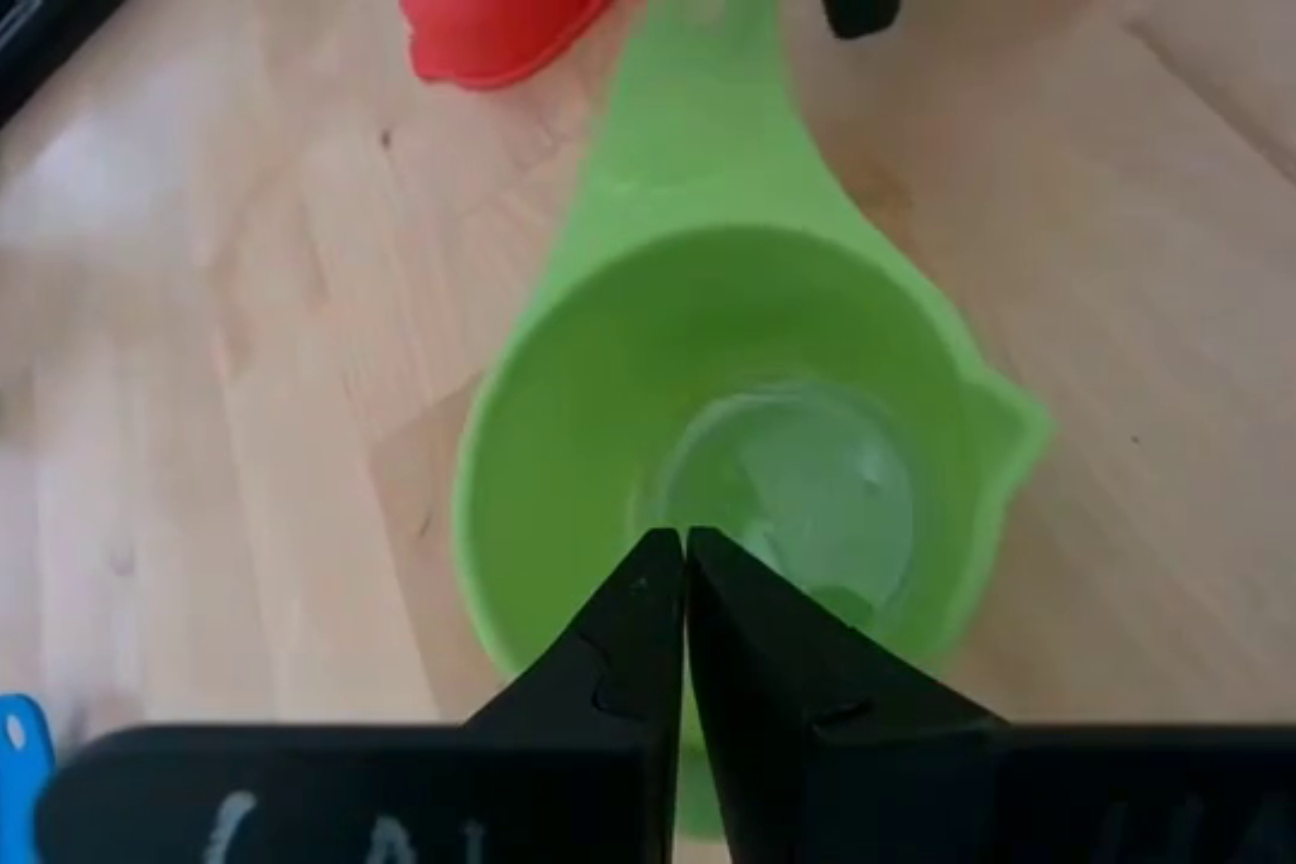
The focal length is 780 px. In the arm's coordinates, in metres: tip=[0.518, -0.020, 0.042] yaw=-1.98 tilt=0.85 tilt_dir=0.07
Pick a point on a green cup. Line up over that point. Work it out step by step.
Green cup: at (745, 387)
Going straight down, the gripper lands at: (772, 614)
Offset right in the picture: about 0.002 m
Offset up in the picture: about 0.040 m
Picture right, in the arm's axes = (cos(yaw), sin(yaw)) = (cos(-1.98), sin(-1.98)) = (-0.398, -0.917)
Picture up, in the arm's axes = (-sin(yaw), cos(yaw)) = (0.917, -0.398)
Move = offset right * picture right + offset up * picture up = 0.002 * (-0.398, -0.917) + 0.040 * (0.917, -0.398) = (0.036, -0.018) m
Goal = tip + move = (0.518, -0.020) + (0.036, -0.018) = (0.554, -0.038) m
Distance to move = sqrt(0.036^2 + (-0.018)^2) = 0.040 m
Already lined up (within 0.02 m)? 0.040 >= 0.02, so no
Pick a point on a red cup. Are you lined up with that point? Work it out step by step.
Red cup: at (483, 39)
Going straight down, the gripper lands at: (772, 614)
Offset right in the picture: about -0.057 m
Offset up in the picture: about 0.147 m
Picture right, in the arm's axes = (cos(yaw), sin(yaw)) = (cos(-1.98), sin(-1.98)) = (-0.398, -0.917)
Picture up, in the arm's axes = (-sin(yaw), cos(yaw)) = (0.917, -0.398)
Move = offset right * picture right + offset up * picture up = -0.057 * (-0.398, -0.917) + 0.147 * (0.917, -0.398) = (0.157, -0.006) m
Goal = tip + move = (0.518, -0.020) + (0.157, -0.006) = (0.675, -0.026) m
Distance to move = sqrt(0.157^2 + (-0.006)^2) = 0.157 m
Lined up (within 0.02 m)? 0.157 >= 0.02, so no
